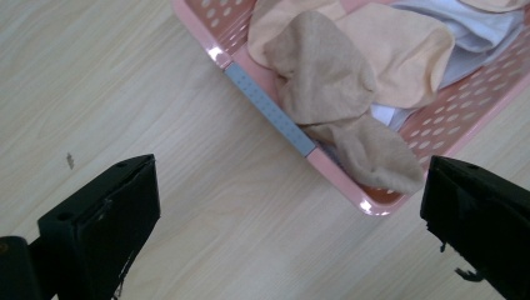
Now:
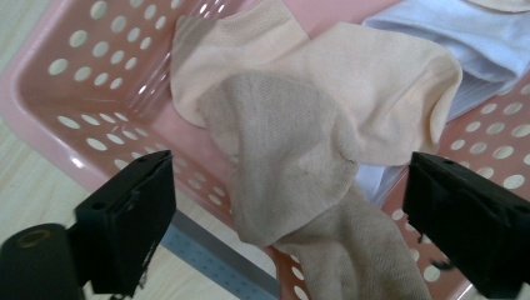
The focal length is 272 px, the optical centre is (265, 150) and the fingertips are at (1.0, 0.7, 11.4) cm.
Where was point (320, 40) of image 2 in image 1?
[355, 14]
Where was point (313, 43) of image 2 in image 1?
[350, 15]
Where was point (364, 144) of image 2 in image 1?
[381, 88]
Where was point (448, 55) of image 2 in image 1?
[444, 27]
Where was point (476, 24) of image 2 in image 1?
[468, 14]
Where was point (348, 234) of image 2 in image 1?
[365, 137]
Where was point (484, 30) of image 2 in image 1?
[473, 17]
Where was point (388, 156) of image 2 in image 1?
[397, 98]
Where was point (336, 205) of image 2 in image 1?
[358, 118]
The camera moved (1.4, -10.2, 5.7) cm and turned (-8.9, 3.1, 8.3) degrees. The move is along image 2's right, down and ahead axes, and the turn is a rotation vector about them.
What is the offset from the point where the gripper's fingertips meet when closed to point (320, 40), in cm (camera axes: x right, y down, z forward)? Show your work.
Same point in image 1: (355, 14)
Lens distortion: small
With the camera's turn undone = (355, 14) rotated by (8.9, -3.1, -8.3) degrees = (322, -53)
Shift in y = -53 - 40 = -93 px
Pixels from centre = -53 - 150 = -203 px
Depth = (focal length * move down - pixels from centre * move ahead) / shift = (272 * (-10.2) - (-203) * 5.7) / (-93) = (-2774.4 - (-1157.1)) / (-93) = -1617.3 / (-93) = 17.4 cm
Right of the camera = (x - centre x) * depth / focal length = (320 - 265) * 17.4 / 272 = 3.5 cm
Down from the camera = (y - centre y) * depth / focal length = (40 - 150) * 17.4 / 272 = -7.0 cm
From the fingertips = (right, down, depth) - fingertips = (3.5, -7.0, 17.4) - (1.0, 0.7, 11.4) = (2.5, -7.7, 6.0) cm
Between the fingers? no
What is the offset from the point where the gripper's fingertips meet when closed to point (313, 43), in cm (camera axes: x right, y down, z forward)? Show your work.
Same point in image 1: (350, 15)
Lens distortion: small
With the camera's turn undone = (350, 15) rotated by (8.9, -3.1, -8.3) degrees = (317, -51)
Shift in y = -51 - 43 = -94 px
Pixels from centre = -51 - 150 = -201 px
Depth = (focal length * move down - pixels from centre * move ahead) / shift = (272 * (-10.2) - (-201) * 5.7) / (-94) = (-2774.4 - (-1145.7)) / (-94) = -1628.7 / (-94) = 17.3 cm
Right of the camera = (x - centre x) * depth / focal length = (313 - 265) * 17.3 / 272 = 3.1 cm
Down from the camera = (y - centre y) * depth / focal length = (43 - 150) * 17.3 / 272 = -6.8 cm
From the fingertips = (right, down, depth) - fingertips = (3.1, -6.8, 17.3) - (1.0, 0.7, 11.4) = (2.1, -7.5, 5.9) cm
Between the fingers? no
